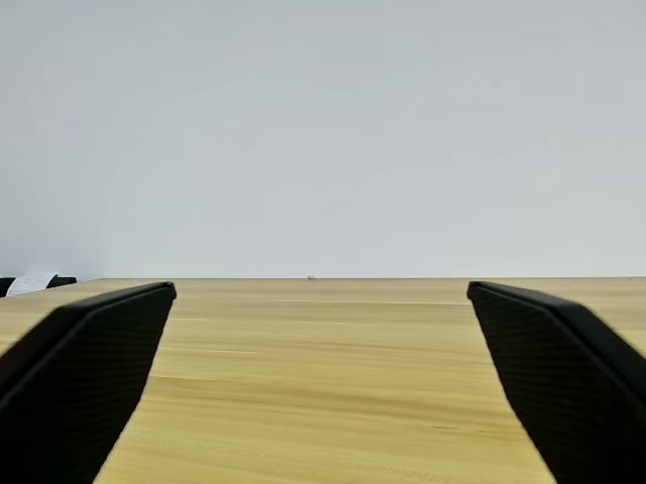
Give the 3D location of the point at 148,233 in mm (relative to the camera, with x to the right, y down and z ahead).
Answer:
(-457, -74, 806)

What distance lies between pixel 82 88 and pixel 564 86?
107.4 centimetres

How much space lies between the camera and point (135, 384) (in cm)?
7.4

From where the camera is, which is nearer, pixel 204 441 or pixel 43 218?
pixel 204 441

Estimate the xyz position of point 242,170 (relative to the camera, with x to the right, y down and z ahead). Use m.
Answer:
(-0.189, -0.214, 0.722)

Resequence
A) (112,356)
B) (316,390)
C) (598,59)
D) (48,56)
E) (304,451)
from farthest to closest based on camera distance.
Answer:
(48,56) → (598,59) → (316,390) → (304,451) → (112,356)

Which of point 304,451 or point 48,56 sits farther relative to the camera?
point 48,56

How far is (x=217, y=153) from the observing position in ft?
2.376

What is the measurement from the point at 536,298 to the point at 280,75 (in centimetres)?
73.3

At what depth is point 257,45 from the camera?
2.138 ft

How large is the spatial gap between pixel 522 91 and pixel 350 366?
0.631 meters

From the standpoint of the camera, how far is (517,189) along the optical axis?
2.079ft

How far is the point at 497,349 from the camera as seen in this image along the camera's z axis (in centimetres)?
7.8

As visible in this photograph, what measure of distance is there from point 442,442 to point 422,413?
0.032 metres

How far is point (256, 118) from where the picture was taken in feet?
2.259

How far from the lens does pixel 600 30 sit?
0.544 meters

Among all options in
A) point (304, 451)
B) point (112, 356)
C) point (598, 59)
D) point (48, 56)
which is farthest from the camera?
point (48, 56)

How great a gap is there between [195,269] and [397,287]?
0.522 meters

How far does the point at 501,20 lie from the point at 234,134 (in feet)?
1.874

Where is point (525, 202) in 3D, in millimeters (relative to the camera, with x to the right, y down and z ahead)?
(420, -123, 636)

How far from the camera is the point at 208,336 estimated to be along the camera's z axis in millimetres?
429

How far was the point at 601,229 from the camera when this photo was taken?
0.612 metres
